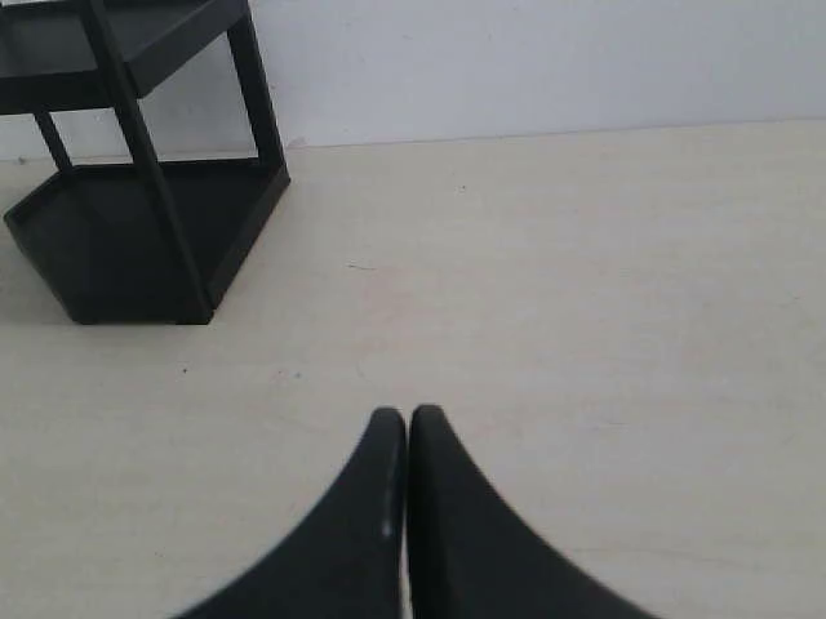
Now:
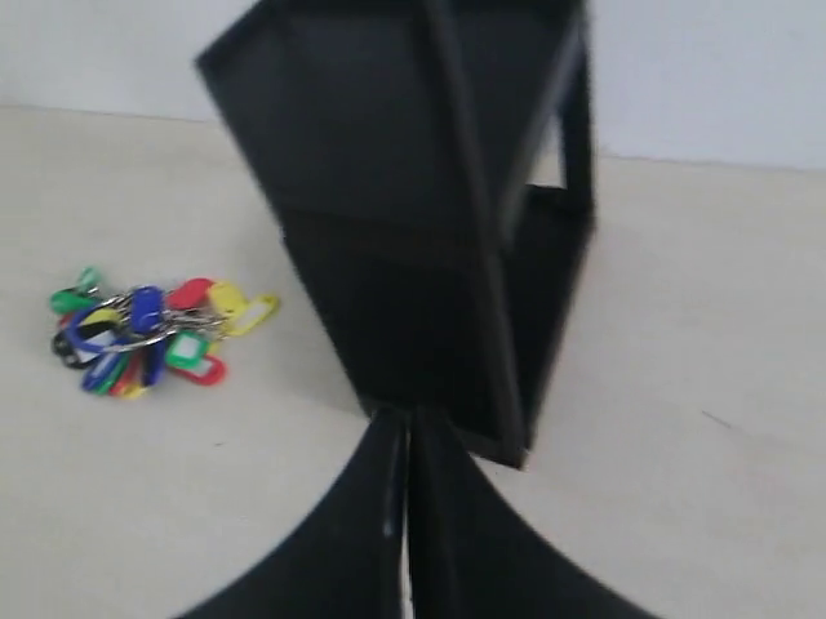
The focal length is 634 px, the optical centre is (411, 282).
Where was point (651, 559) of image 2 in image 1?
[307, 349]
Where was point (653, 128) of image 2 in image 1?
[324, 114]
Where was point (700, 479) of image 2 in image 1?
[347, 302]
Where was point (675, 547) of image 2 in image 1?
[325, 340]
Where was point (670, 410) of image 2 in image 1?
[330, 271]
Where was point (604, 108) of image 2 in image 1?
[285, 102]
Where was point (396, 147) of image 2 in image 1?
[61, 52]
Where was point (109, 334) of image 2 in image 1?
out of view
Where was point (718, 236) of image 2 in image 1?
[374, 177]
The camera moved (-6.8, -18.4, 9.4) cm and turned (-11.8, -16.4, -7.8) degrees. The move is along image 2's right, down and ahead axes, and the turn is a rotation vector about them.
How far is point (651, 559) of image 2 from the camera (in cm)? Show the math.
Match in image 1: (307, 349)
Lens distortion: small
With the camera's turn undone = (307, 349) rotated by (11.8, 16.4, 7.8) degrees = (491, 215)
Shift in y = 215 - 559 = -344 px
Pixels from centre = 215 - 282 = -67 px
Depth = (focal length * move down - pixels from centre * move ahead) / shift = (634 * (-18.4) - (-67) * 9.4) / (-344) = (-11665.6 - (-629.8)) / (-344) = -11035.8 / (-344) = 32.1 cm
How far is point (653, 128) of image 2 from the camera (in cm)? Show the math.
Match in image 1: (324, 114)
Lens distortion: small
With the camera's turn undone = (324, 114) rotated by (11.8, 16.4, 7.8) degrees = (543, -37)
Shift in y = -37 - 128 = -165 px
Pixels from centre = -37 - 282 = -319 px
Depth = (focal length * move down - pixels from centre * move ahead) / shift = (634 * (-18.4) - (-319) * 9.4) / (-165) = (-11665.6 - (-2998.6)) / (-165) = -8667 / (-165) = 52.5 cm
